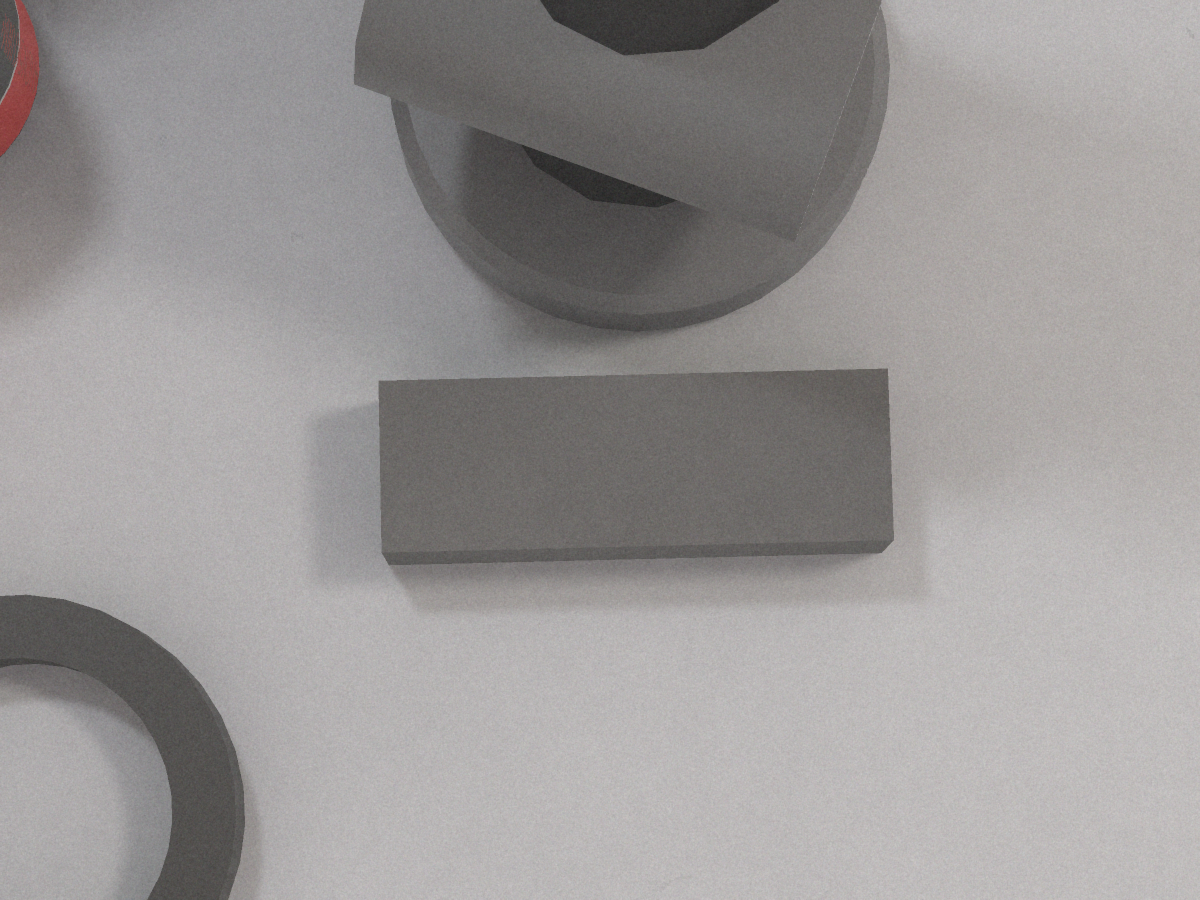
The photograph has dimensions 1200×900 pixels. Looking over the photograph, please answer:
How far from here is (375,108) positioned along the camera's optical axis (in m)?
0.894

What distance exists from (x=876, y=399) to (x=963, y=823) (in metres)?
0.110

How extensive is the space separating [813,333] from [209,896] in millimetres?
206

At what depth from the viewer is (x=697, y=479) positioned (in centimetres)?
84.9

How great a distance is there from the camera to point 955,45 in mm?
897

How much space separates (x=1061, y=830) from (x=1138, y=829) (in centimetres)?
1.9

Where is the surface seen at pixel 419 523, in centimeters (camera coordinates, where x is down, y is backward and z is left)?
(1.8, -84.7, 4.3)

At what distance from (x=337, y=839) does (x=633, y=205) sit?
173mm

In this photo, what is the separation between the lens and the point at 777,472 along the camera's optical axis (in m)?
0.849

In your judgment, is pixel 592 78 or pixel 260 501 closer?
pixel 592 78

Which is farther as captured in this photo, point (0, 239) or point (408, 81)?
point (0, 239)

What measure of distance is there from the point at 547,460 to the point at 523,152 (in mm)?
76

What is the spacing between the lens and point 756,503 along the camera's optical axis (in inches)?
33.39

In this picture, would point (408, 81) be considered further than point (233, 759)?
No

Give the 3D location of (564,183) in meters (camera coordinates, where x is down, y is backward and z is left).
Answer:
(-0.065, -0.855, 0.009)

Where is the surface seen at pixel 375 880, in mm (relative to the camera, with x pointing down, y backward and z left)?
(106, -870, 56)

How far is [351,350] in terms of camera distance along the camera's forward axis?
88.6 centimetres

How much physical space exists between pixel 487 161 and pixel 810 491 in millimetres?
112

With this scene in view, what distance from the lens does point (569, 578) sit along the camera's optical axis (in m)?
0.880

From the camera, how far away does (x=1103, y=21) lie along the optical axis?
89.8 centimetres

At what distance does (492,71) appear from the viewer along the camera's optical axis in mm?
739
